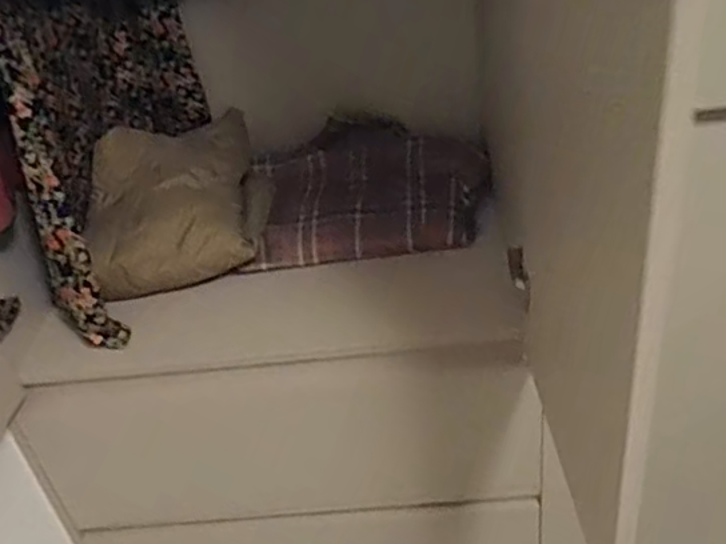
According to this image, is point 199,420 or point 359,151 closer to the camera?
point 199,420

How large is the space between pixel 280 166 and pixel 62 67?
46.5 centimetres

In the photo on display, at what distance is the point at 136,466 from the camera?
1331 millimetres

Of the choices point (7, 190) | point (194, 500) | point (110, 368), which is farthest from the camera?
point (194, 500)

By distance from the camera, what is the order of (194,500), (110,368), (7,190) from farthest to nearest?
(194,500), (110,368), (7,190)

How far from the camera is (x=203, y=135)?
1.496m

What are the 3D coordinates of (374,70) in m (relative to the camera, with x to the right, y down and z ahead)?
(0.022, -0.396, 1.458)

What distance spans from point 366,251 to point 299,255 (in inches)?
4.54

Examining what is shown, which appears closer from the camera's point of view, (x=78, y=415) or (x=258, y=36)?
(x=78, y=415)

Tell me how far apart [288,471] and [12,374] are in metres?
0.512

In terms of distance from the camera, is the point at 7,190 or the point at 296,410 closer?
the point at 7,190

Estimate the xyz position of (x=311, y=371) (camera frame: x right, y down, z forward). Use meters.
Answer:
(-0.089, 0.173, 1.295)

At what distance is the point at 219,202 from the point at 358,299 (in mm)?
298

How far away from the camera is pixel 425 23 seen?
4.615ft

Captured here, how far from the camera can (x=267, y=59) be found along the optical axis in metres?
1.465

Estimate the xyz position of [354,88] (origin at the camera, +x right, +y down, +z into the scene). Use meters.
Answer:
(-0.017, -0.365, 1.481)

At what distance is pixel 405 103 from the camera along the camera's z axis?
58.12 inches

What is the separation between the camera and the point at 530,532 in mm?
1328

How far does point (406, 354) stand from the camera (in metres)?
1.246

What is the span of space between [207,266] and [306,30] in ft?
1.700

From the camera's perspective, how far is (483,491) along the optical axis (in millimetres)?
1270

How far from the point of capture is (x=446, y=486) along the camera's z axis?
1.297 m

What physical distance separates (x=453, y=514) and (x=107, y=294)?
0.714 metres
